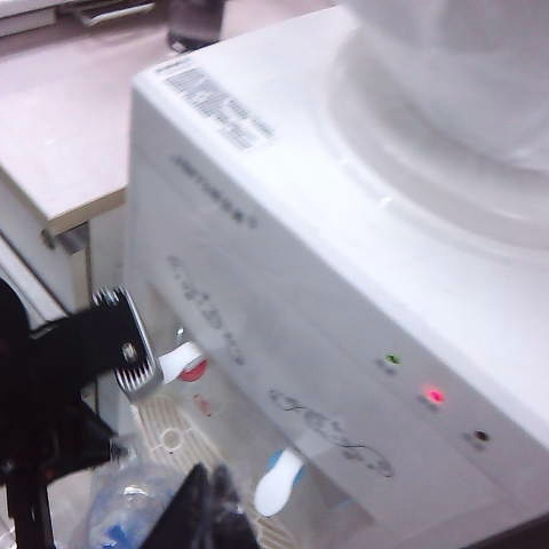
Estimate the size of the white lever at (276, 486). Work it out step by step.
True size ~ 4.5 cm
Edge pixels: (260, 511), (297, 455)
Size in the image = sqrt((297 - 260)**2 + (511 - 455)**2) = 67 px
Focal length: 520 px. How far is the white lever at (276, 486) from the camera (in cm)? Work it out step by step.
Distance = focal length * true size / size in the image = 520 * 4.5 / 67 = 34.9 cm
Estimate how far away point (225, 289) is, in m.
0.312
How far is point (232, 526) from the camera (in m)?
0.080
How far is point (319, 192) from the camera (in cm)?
26.0
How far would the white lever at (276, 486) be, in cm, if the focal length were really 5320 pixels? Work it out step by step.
Distance = focal length * true size / size in the image = 5320 * 4.5 / 67 = 357.3 cm
